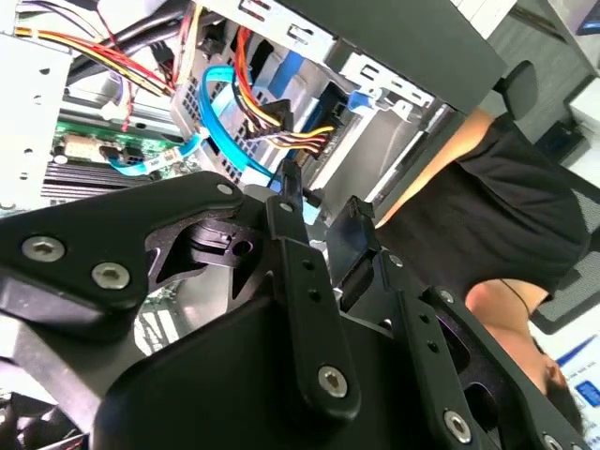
pixel (44, 241) depth: 6.5 centimetres
pixel (201, 33) z-depth: 25.0 centimetres
measured depth of pixel (263, 178): 15.4 centimetres
